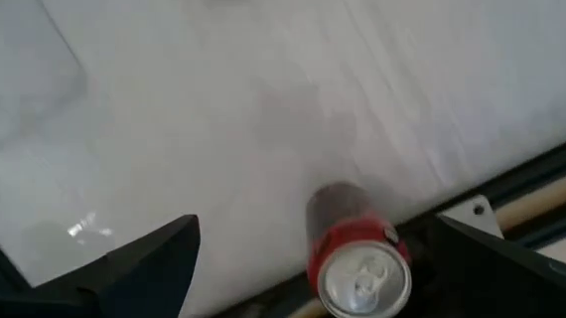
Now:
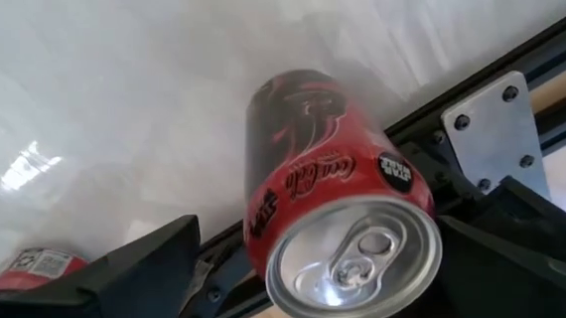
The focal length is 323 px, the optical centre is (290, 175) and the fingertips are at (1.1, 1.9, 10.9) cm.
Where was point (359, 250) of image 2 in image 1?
[368, 272]
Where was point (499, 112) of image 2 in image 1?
[474, 221]
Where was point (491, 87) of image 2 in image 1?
[465, 203]
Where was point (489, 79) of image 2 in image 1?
[464, 198]
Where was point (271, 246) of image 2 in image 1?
[322, 264]
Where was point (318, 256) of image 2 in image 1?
[346, 273]
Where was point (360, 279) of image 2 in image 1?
[368, 290]
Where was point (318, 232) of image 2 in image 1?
[347, 258]
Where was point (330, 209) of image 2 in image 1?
[354, 245]
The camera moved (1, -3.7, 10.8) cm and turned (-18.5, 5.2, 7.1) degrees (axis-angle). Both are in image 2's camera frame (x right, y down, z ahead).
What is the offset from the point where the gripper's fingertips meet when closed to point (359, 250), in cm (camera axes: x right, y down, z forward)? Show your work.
In image 1: (368, 272)
Lens distortion: small
Corrected for the turn = (368, 272) rotated by (18.5, -5.2, -7.1) degrees = (340, 156)
Shift in y = 156 − 250 = -94 px
Pixels from centre = 156 − 175 = -19 px
Depth = (focal length × move down − pixels from centre × move ahead) / shift = (323 × (-3.7) − (-19) × 10.8) / (-94) = (-1195.1 − (-205.2)) / (-94) = -989.9 / (-94) = 10.5 cm
Right of the camera = (x − centre x) × depth / focal length = (359 − 290) × 10.5 / 323 = 2.2 cm
Down from the camera = (y − centre y) × depth / focal length = (250 − 175) × 10.5 / 323 = 2.4 cm
From the fingertips = (right, down, depth) − fingertips = (2.2, 2.4, 10.5) − (1.1, 1.9, 10.9) = (1.1, 0.5, -0.4) cm
Is that point where the fingertips would close? yes
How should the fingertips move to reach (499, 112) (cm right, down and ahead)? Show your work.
In image 1: (474, 221)
Lens distortion: small
Corrected for the turn = (474, 221) rotated by (18.5, -5.2, -7.1) degrees = (437, 95)
Shift in x = 437 − 499 = -62 px
Pixels from centre = 437 − 290 = 147 px
Depth = (focal length × move right − pixels from centre × move ahead) / shift = (323 × 1 − 147 × 10.8) / (-62) = (323 − 1587.6) / (-62) = -1264.6 / (-62) = 20.4 cm
Right of the camera = (x − centre x) × depth / focal length = (499 − 290) × 20.4 / 323 = 13.2 cm
Down from the camera = (y − centre y) × depth / focal length = (112 − 175) × 20.4 / 323 = -4.0 cm
From the fingertips = (right, down, depth) − fingertips = (13.2, -4.0, 20.4) − (1.1, 1.9, 10.9) = (12.1, -5.9, 9.5) cm
Is that point where the fingertips would close? no
